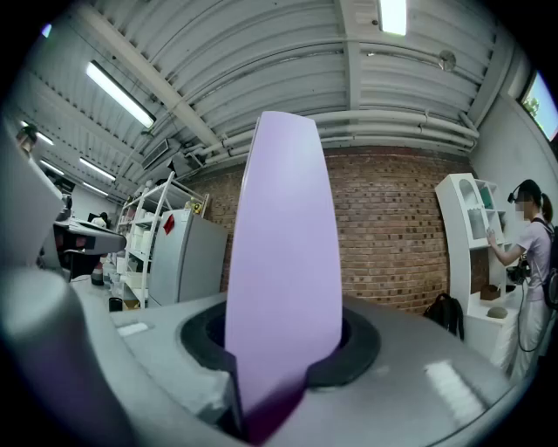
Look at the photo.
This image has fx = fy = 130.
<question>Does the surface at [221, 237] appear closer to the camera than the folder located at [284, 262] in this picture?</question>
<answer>no</answer>
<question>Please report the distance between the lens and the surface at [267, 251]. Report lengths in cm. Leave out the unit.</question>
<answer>7</answer>
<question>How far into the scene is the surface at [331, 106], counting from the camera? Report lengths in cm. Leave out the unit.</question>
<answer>129</answer>
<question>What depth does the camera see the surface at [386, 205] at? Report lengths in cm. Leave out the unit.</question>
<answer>107</answer>
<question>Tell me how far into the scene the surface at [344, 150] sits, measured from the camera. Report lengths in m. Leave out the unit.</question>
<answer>1.43</answer>
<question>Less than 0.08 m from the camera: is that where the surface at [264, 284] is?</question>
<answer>yes</answer>
